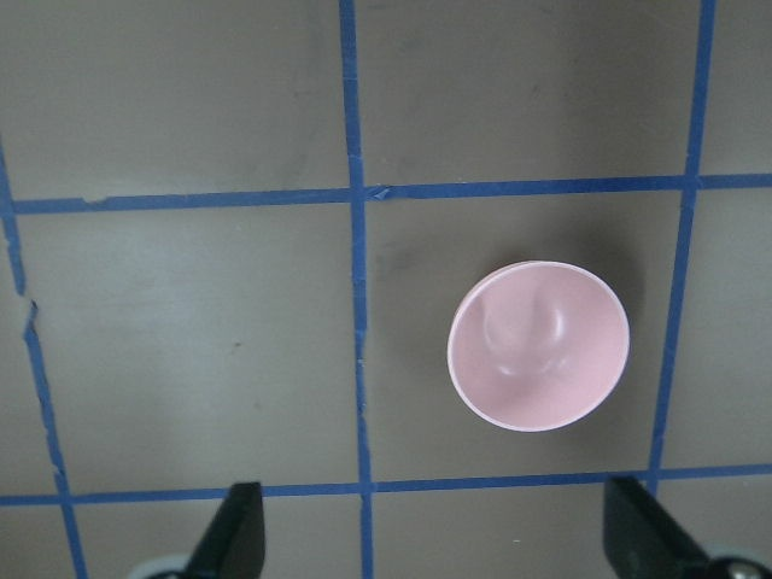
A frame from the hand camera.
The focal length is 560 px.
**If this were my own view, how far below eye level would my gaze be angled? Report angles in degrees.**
74°

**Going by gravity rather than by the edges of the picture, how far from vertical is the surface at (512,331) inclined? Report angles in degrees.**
89°

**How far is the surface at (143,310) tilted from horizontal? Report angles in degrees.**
0°

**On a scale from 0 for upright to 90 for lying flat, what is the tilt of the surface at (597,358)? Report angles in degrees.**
23°

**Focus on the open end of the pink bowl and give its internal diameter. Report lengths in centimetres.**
11 cm

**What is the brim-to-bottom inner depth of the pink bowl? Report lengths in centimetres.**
5 cm

